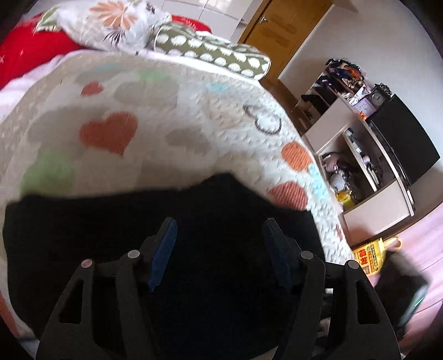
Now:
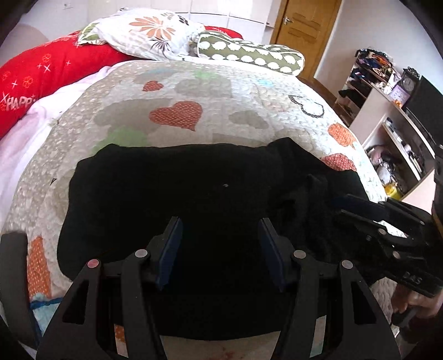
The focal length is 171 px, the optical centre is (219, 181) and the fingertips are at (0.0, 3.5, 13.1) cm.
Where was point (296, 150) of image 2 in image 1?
[240, 194]
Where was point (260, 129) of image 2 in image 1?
[200, 153]
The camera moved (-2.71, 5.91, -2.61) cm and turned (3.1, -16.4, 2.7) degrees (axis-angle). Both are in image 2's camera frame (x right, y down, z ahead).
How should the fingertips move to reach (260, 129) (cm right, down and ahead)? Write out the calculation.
Match in image 1: (200, 153)
Lens distortion: too large to triangulate
Depth by eye ≈ 26.6 cm
Right of the camera ≈ 6.8 cm
Down from the camera ≈ -8.6 cm
Offset = (right, down, depth) − fingertips = (6.8, -8.6, 26.6) − (0.0, 3.5, 13.1) = (6.8, -12.1, 13.5) cm
Between the fingers? no
